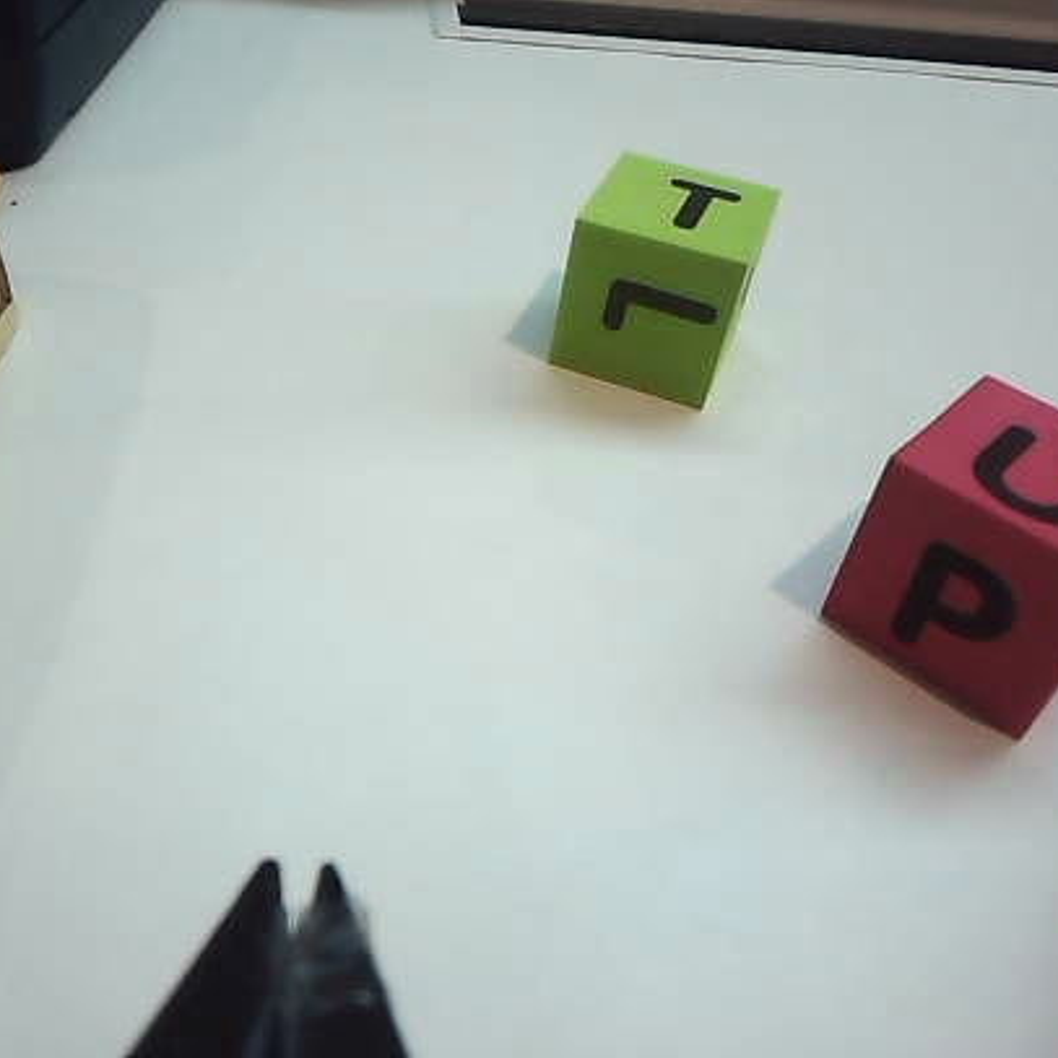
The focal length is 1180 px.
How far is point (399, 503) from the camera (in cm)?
30.9
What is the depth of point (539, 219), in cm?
43.9
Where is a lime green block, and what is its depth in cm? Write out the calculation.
Pixel: (666, 279)
Edges: (621, 385), (690, 167)
Span in the image = √((690 − 621)² + (385 − 167)²) = 229 px
Real span ≈ 7.0 cm
Depth = focal length × real span ÷ span in the image = 1180 × 7.0 ÷ 229 = 36.1 cm
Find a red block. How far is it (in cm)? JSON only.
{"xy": [1009, 552], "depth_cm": 24.7}
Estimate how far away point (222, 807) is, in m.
0.234
